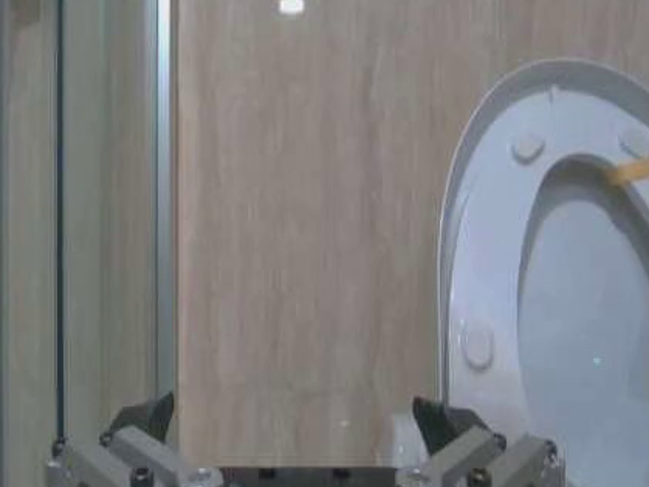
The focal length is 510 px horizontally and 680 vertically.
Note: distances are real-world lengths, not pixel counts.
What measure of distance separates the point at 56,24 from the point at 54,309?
0.23 meters

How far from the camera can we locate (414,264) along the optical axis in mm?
909

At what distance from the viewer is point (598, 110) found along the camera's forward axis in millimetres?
672

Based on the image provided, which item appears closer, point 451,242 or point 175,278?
point 451,242

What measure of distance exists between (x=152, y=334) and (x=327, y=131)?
41.0 cm

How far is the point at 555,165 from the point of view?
652 millimetres

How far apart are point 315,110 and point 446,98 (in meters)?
0.23

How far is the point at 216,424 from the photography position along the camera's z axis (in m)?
0.88

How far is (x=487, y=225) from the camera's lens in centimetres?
62.6

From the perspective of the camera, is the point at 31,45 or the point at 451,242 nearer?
the point at 31,45

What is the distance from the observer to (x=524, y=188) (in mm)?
641

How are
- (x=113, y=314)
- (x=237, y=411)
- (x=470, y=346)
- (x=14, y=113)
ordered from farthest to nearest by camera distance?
(x=237, y=411)
(x=113, y=314)
(x=470, y=346)
(x=14, y=113)

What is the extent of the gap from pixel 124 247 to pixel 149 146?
0.18 meters

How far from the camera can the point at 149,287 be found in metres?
0.84

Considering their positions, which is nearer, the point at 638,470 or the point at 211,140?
the point at 638,470

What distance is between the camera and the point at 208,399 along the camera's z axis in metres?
0.89

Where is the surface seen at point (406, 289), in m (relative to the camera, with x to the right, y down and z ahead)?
(0.141, 0.060, 0.906)

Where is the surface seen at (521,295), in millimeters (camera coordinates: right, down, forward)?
(235, 47, 633)

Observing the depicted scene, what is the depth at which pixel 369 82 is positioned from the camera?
92.4 centimetres

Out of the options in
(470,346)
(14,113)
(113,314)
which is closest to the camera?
(14,113)

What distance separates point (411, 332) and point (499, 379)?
1.098ft

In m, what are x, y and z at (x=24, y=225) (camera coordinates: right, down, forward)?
(-0.293, -0.013, 0.462)

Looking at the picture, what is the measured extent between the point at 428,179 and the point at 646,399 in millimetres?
422
